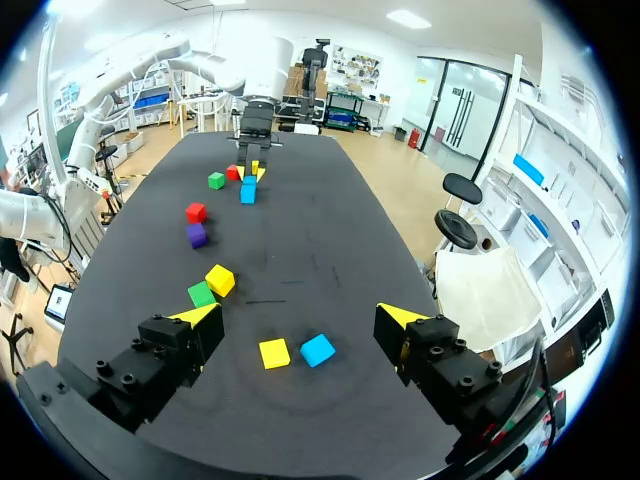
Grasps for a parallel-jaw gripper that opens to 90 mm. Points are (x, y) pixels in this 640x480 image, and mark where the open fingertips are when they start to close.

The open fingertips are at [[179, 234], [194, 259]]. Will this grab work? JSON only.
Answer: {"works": false, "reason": "slips"}

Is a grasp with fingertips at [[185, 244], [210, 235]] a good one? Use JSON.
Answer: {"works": true}

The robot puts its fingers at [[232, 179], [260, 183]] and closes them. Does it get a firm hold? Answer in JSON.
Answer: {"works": true}

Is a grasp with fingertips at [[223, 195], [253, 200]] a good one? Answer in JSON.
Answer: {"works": false, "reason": "off_balance"}

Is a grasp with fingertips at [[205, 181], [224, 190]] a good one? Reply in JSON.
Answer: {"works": true}

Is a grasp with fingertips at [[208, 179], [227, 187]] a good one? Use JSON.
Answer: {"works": true}

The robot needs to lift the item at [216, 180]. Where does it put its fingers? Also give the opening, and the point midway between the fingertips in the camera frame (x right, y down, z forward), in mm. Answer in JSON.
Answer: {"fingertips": [[205, 182], [225, 188]], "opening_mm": 65, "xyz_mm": [-227, -117, 481]}

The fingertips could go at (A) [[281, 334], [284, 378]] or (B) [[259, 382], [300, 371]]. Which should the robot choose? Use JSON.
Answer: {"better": "A", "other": "misses"}

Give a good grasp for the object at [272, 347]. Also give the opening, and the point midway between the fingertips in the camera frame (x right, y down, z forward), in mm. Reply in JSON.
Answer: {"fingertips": [[254, 360], [294, 352]], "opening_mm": 52, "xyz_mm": [-40, 154, 228]}

